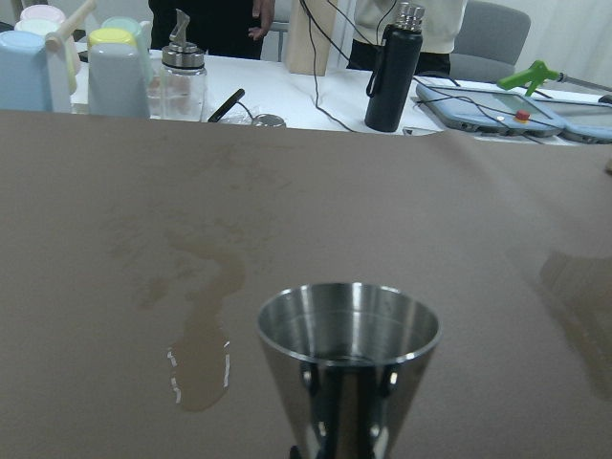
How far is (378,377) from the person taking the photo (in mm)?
167

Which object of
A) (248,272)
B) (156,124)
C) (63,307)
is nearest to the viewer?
(63,307)

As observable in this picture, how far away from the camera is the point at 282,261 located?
0.347 meters

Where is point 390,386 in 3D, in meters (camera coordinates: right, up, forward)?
(0.032, -0.060, 0.172)

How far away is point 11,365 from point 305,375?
6.82 inches

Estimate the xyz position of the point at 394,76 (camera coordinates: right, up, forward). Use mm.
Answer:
(164, 291, 828)

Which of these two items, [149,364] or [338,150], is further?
[338,150]

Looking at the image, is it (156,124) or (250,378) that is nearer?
(250,378)

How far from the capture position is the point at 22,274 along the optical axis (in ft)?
0.960

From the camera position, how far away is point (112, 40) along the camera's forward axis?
1.835 feet

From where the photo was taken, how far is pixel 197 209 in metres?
0.385

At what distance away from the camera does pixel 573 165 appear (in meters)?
0.610

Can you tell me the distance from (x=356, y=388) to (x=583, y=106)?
4.390 ft

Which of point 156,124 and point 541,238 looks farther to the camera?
point 156,124

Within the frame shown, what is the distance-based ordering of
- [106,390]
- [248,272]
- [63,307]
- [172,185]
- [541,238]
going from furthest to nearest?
1. [541,238]
2. [172,185]
3. [248,272]
4. [63,307]
5. [106,390]

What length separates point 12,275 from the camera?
29.0cm

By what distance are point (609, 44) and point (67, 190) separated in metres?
2.833

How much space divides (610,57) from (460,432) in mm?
2796

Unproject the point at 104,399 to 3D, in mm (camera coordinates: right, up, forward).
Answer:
(-105, -87, 232)

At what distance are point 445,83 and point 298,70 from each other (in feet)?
1.320

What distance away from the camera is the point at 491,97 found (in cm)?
111.0

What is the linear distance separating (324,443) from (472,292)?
0.705 feet

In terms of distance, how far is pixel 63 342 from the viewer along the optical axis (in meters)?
0.256
